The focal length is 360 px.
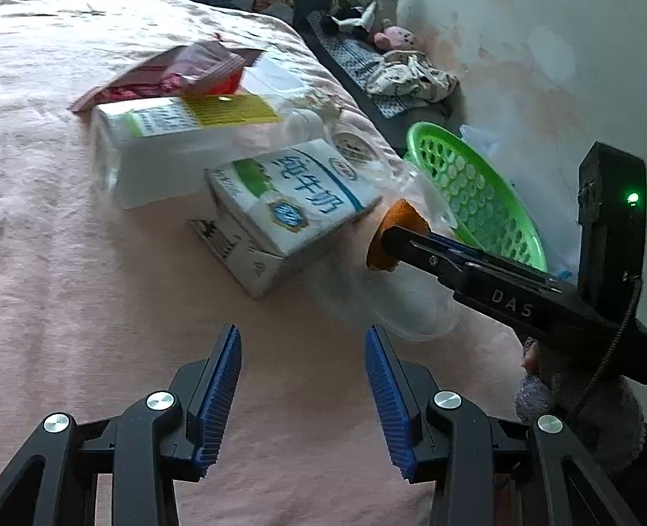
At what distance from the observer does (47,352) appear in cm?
11.7

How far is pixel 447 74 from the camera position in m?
1.046

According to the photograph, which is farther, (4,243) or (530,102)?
(530,102)

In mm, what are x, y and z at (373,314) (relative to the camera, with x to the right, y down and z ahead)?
(31, 33, 224)

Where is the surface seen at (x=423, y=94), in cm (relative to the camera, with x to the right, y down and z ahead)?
(31.4, -51.3, 98.5)

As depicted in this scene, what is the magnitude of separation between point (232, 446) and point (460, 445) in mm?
108

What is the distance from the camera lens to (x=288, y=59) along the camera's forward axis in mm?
416

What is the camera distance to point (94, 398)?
11.9 cm

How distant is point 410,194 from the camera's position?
0.867ft

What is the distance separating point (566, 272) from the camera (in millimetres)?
660

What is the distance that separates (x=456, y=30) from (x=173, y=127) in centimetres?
126.5

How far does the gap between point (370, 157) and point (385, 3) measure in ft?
3.962

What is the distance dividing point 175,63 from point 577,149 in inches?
41.35

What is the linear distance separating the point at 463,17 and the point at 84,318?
4.473 ft

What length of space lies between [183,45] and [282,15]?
1.141 m

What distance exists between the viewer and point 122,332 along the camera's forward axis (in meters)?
0.142

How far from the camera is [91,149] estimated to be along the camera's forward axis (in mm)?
186

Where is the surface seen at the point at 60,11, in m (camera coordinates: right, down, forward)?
(-0.314, -0.301, 0.261)

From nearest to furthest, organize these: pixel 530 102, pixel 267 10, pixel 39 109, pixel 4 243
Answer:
pixel 4 243, pixel 39 109, pixel 530 102, pixel 267 10

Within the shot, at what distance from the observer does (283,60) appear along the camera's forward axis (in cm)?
41.1

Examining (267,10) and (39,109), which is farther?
(267,10)

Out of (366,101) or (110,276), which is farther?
(366,101)

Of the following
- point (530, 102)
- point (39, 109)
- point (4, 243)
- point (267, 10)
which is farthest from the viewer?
point (267, 10)
